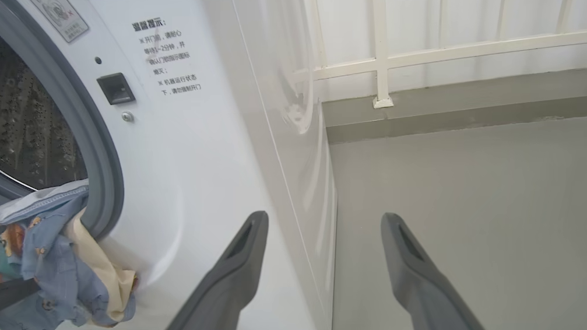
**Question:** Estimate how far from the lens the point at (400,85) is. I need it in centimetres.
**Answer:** 103.9 centimetres

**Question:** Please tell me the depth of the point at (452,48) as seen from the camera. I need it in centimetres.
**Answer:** 83.0 centimetres

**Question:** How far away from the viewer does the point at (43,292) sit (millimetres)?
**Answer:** 275 millimetres

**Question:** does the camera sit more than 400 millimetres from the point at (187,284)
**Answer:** no

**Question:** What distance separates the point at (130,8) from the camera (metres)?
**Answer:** 0.169 metres

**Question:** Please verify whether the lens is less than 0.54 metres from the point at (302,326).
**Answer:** yes

